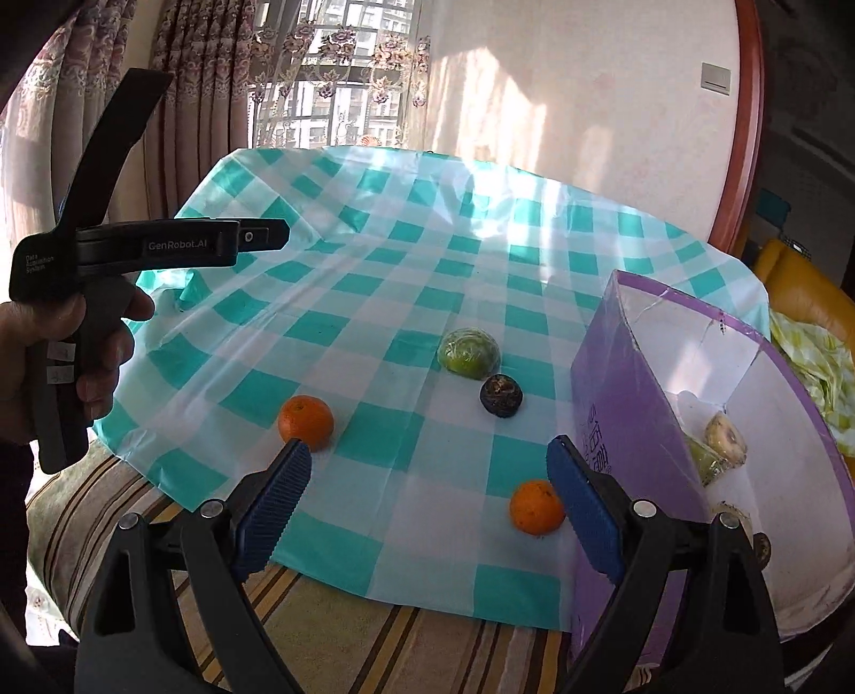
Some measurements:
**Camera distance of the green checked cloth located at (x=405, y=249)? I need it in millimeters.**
548 millimeters.

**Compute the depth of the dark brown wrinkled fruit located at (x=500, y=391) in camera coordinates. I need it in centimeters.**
26.5 centimeters.

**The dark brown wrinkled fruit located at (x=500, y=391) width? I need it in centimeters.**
3.5 centimeters.

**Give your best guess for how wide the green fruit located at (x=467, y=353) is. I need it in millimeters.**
57 millimeters.

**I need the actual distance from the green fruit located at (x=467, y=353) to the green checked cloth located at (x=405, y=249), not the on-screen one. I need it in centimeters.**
32.5 centimeters.

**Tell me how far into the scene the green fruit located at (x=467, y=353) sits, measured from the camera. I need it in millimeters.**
288 millimeters.

